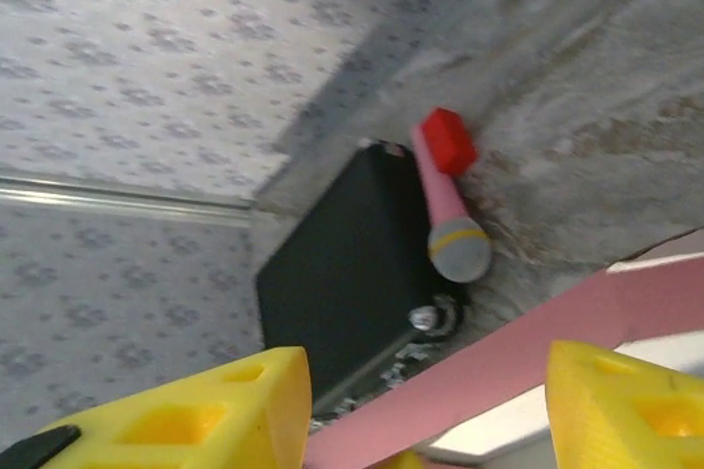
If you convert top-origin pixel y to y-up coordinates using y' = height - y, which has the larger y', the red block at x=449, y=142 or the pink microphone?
the red block
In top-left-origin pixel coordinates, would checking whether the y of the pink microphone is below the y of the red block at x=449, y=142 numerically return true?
no
